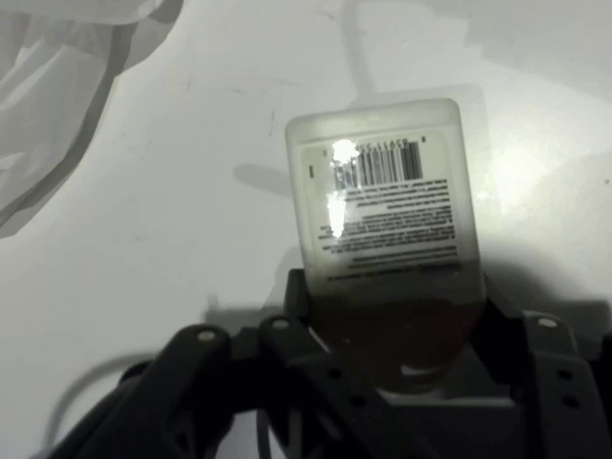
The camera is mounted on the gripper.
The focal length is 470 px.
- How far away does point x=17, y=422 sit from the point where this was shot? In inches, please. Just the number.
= 9.2
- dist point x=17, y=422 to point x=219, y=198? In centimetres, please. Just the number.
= 15.6
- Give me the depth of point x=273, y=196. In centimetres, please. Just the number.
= 20.3
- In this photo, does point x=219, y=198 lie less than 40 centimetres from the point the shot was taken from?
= yep
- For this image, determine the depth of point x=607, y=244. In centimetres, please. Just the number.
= 16.9
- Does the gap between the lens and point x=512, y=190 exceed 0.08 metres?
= yep
